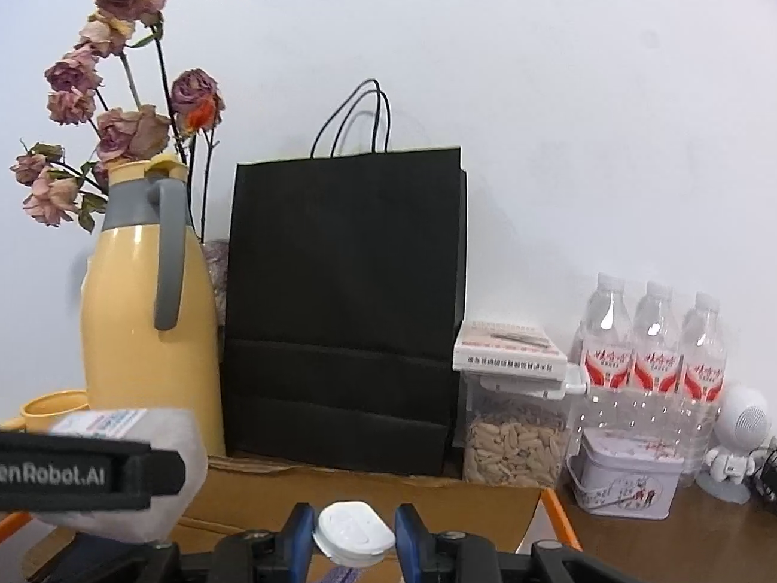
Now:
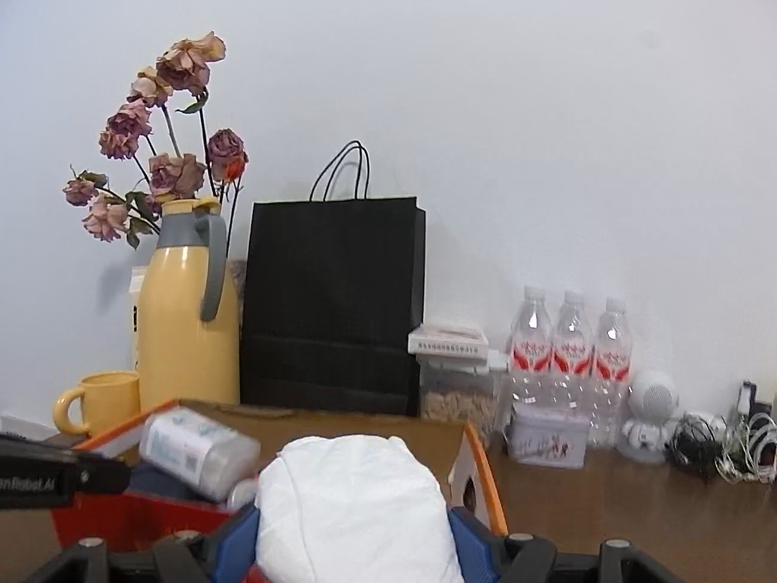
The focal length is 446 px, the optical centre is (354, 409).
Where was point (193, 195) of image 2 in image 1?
[151, 157]
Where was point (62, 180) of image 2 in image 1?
hidden
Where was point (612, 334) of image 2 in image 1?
[702, 340]
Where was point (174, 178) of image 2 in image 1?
[127, 137]
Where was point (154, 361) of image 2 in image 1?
[101, 385]
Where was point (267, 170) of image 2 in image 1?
[261, 130]
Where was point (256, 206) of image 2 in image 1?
[239, 168]
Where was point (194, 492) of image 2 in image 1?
out of view
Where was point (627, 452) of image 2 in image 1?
[707, 487]
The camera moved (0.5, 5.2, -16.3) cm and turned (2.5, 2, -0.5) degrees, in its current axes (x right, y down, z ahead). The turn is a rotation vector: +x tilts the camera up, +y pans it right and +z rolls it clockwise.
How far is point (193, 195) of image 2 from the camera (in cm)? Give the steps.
Match in image 1: (151, 157)
Lens distortion: too large to triangulate
Depth by eye ≈ 55.6 cm
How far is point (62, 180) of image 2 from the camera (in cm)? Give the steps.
Match in image 1: hidden, so can't triangulate
Depth by eye ≈ 81.6 cm
